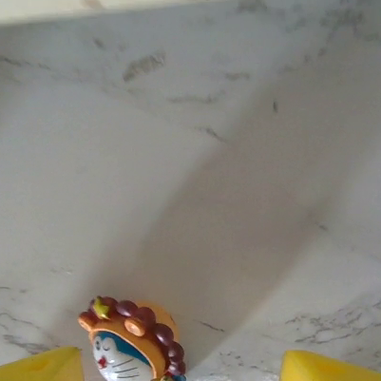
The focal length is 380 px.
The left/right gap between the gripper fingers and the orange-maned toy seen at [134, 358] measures 15 millimetres left.
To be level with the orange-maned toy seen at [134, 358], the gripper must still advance 17 millimetres.
